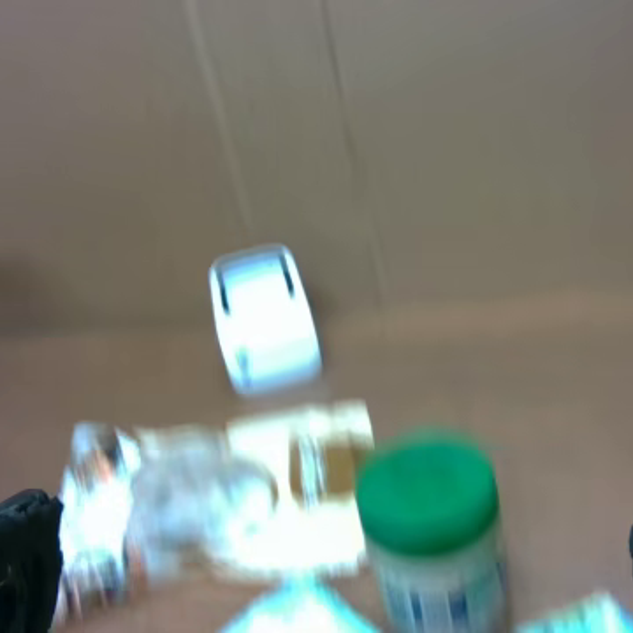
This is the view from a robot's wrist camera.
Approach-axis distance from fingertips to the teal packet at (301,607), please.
Around 0.120 m to go.

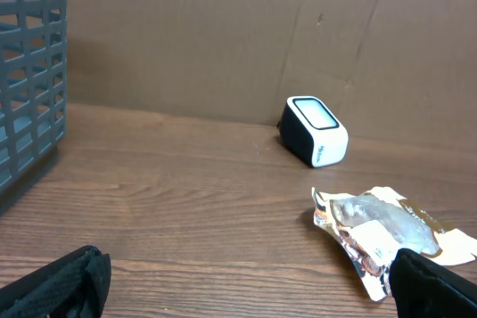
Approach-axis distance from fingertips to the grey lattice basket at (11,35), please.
Around 0.205 m to go.

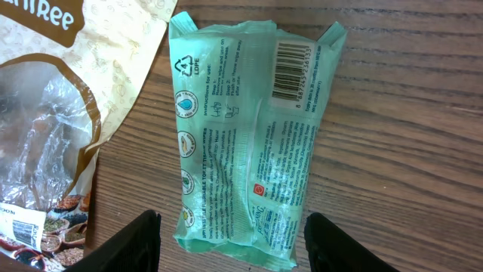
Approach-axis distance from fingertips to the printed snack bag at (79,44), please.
Around 0.072 m to go.

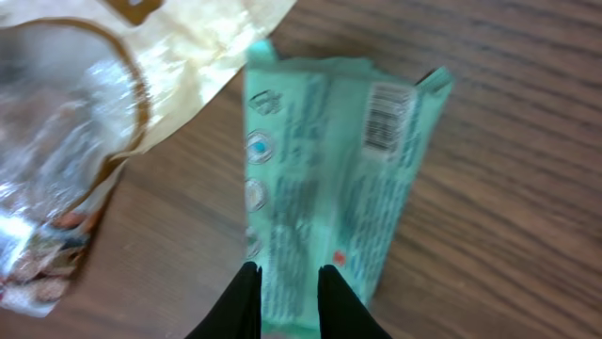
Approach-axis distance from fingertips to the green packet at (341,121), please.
Around 0.043 m to go.

